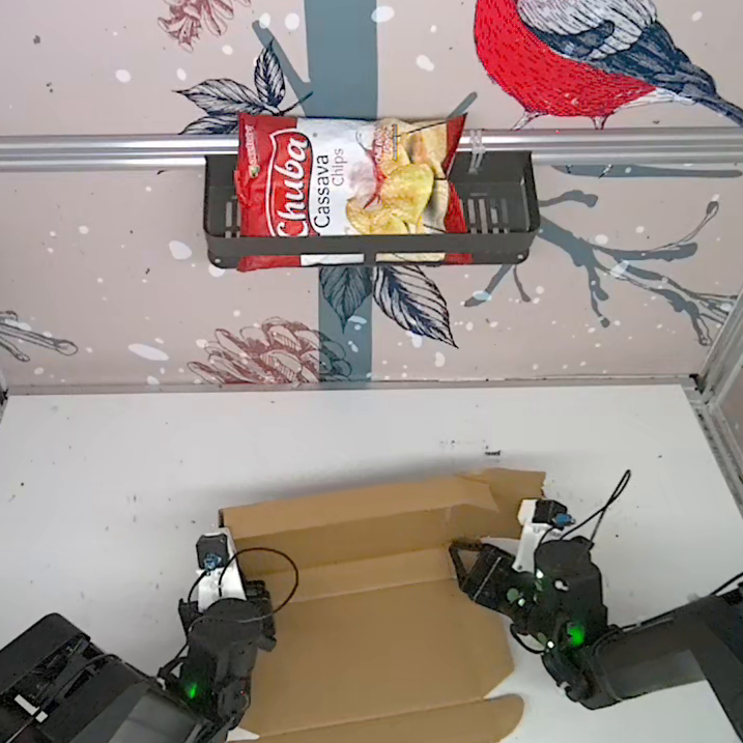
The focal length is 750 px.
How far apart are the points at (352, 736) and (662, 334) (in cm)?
80.5
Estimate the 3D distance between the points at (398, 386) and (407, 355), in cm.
6.1
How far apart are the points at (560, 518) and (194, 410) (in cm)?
61.7
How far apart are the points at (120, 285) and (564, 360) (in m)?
0.72
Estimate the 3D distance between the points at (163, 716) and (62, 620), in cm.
12.8
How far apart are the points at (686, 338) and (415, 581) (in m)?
0.64
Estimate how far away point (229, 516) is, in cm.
85.8
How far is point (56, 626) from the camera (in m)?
0.56
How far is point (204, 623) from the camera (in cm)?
71.7
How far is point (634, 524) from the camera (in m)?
1.07
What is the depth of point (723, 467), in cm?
115.3
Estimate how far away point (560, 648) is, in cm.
77.4
